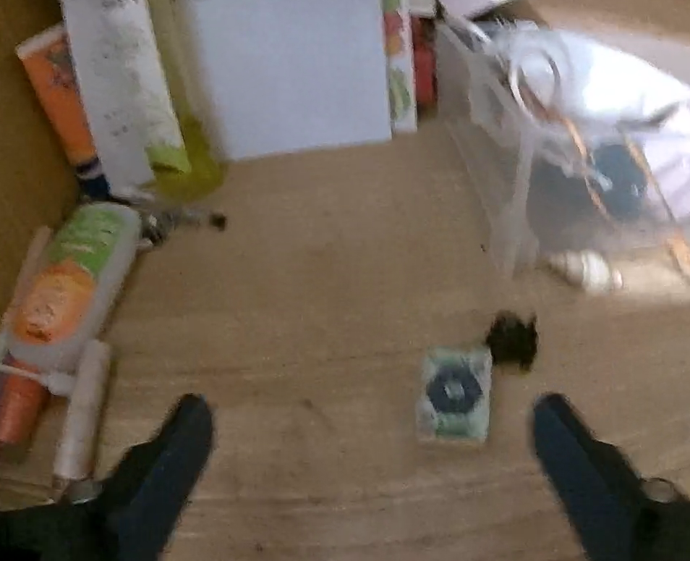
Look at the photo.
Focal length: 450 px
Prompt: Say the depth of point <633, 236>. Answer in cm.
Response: Around 19 centimeters

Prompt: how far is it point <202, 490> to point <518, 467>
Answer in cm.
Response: Around 11 centimeters

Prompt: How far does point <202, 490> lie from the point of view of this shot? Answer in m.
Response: Around 0.15 meters

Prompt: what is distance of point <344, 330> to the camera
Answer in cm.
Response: Around 19 centimeters

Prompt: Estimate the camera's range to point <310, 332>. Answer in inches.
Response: Around 8 inches

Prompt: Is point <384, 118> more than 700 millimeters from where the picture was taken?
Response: No

